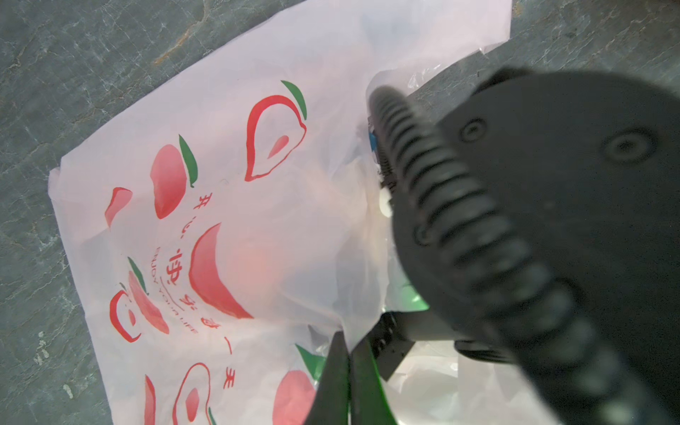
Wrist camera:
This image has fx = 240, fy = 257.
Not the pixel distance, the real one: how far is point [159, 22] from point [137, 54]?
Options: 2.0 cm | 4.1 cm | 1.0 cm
4.1 cm
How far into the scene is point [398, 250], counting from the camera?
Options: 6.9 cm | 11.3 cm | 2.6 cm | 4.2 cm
6.9 cm
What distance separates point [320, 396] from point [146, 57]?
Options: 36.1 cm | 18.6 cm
36.1 cm
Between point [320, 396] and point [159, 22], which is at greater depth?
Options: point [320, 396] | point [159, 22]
point [159, 22]
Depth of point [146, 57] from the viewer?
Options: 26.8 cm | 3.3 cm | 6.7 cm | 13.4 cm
26.8 cm
